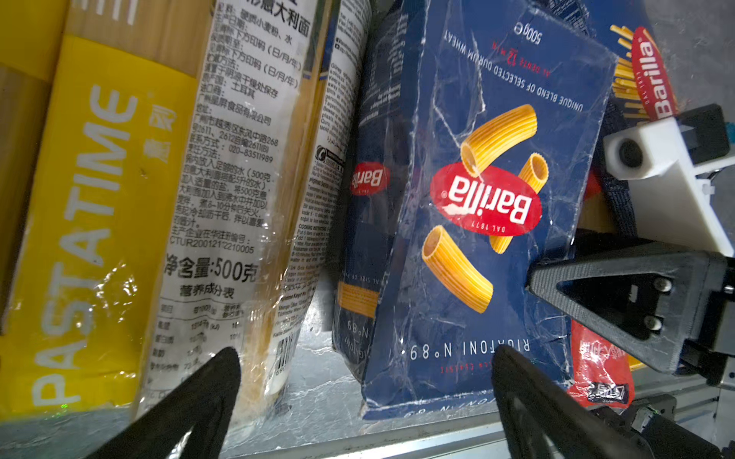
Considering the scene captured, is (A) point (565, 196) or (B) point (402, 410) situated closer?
(B) point (402, 410)

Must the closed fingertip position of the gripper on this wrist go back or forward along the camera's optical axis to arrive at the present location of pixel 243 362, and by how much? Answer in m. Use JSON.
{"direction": "forward", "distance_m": 0.024}

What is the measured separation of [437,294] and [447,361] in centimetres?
3.5

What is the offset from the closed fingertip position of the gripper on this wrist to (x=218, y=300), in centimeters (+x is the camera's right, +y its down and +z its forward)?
(-6.4, -1.8, 1.5)

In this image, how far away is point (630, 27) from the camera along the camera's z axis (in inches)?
8.01

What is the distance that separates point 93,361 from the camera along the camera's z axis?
0.111 m

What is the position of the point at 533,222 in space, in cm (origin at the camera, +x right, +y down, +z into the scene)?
(10.1, 0.2, 15.7)

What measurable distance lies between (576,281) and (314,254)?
0.172 m

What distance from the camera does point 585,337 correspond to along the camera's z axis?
242 mm

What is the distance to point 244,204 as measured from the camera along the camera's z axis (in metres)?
0.112

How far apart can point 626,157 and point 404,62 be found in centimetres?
17.4

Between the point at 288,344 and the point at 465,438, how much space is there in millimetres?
206

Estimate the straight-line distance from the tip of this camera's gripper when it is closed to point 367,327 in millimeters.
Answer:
30

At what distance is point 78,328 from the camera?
0.108m

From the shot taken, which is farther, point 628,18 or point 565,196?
point 628,18

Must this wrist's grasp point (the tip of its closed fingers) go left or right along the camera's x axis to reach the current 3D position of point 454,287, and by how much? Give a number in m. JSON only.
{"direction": "right", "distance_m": 0.048}

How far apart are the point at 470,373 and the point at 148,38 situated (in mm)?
216

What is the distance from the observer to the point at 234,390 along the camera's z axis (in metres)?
0.094

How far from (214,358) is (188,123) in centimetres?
9.5

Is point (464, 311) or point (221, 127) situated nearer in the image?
point (221, 127)

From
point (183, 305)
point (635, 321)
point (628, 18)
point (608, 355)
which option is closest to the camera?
point (183, 305)

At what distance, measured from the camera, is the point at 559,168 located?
0.158 m

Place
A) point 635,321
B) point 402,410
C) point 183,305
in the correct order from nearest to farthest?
point 183,305 → point 402,410 → point 635,321

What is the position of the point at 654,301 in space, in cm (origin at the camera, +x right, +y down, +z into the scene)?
(16.6, 4.5, 14.8)

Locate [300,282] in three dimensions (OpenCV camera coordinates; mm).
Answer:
(-35, 31, 135)

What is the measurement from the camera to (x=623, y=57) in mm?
204

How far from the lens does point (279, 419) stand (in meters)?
0.169
